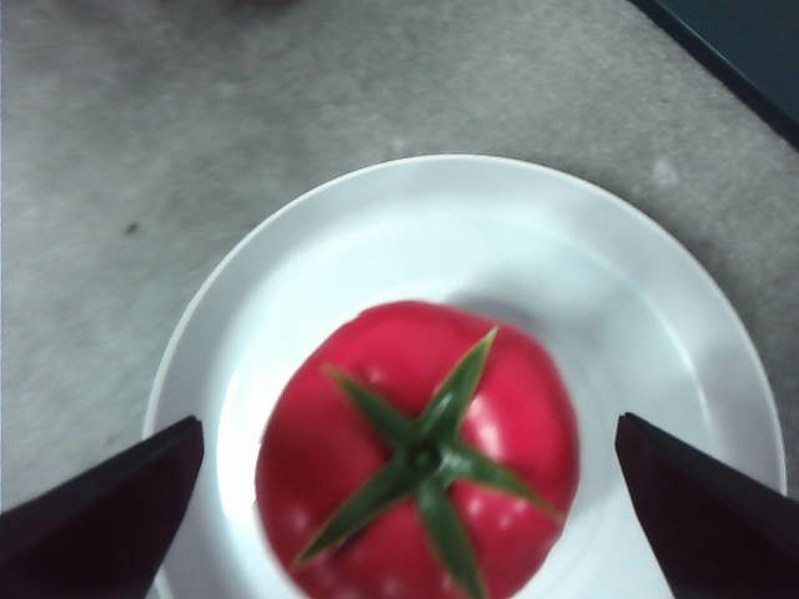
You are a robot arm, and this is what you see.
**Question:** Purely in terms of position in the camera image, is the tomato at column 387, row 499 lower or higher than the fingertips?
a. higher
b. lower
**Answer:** b

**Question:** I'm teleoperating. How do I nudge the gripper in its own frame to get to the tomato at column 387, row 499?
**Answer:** Left 5 mm / down 8 mm / back 12 mm.

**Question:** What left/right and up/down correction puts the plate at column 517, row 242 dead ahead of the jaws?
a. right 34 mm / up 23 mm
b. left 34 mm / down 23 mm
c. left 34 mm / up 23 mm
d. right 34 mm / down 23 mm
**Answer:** a

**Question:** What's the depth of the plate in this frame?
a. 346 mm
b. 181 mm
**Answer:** b

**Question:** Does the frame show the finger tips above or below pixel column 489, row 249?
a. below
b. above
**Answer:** a

